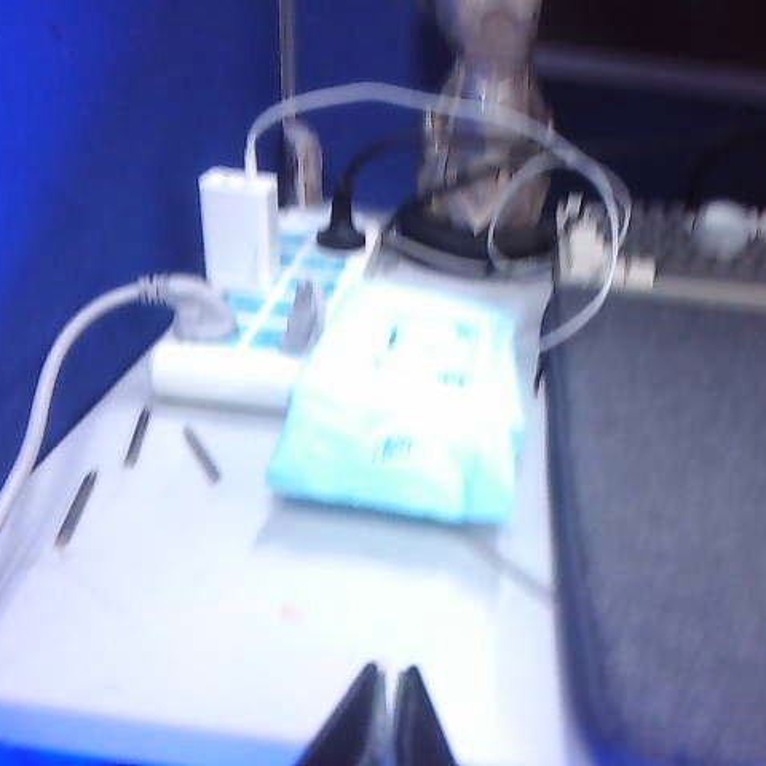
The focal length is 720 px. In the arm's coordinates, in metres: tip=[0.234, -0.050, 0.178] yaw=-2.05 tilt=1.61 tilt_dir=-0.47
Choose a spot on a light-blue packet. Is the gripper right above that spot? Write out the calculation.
Light-blue packet: at (402, 418)
Going straight down, the gripper lands: below the image
Gap right in the image ≈ -0.015 m
Gap up in the image ≈ 0.230 m
Image right, in the arm's axes = (cos(yaw), sin(yaw)) = (cos(-2.05), sin(-2.05)) = (-0.461, -0.887)
Image up, in the arm's axes = (-sin(yaw), cos(yaw)) = (0.887, -0.461)
Move = gap right * image right + gap up * image up = -0.015 * (-0.461, -0.887) + 0.230 * (0.887, -0.461) = (0.211, -0.093) m
New position = tip + move = (0.234, -0.050) + (0.211, -0.093) = (0.445, -0.143) m
Length of the move = sqrt(0.211^2 + (-0.093)^2) = 0.231 m
Lined up (within 0.02 m)? 0.231 >= 0.02, so no
